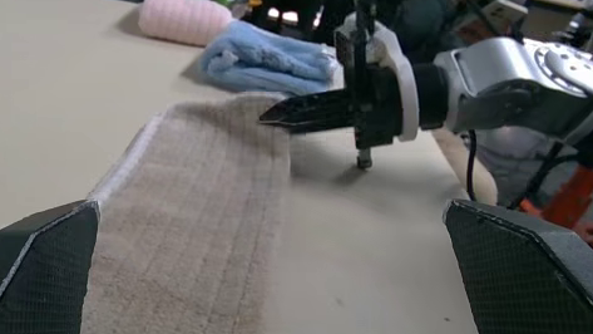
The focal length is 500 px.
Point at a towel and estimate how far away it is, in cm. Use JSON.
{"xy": [246, 58], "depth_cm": 53.0}
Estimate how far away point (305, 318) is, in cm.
23.9
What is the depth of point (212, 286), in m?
0.244
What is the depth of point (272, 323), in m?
0.231
